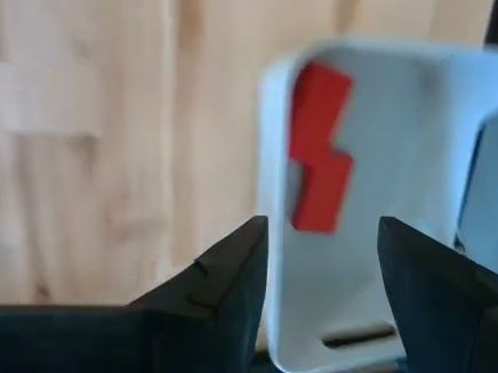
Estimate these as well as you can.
the red block at (328, 175) major axis length (centimeters): 6.1
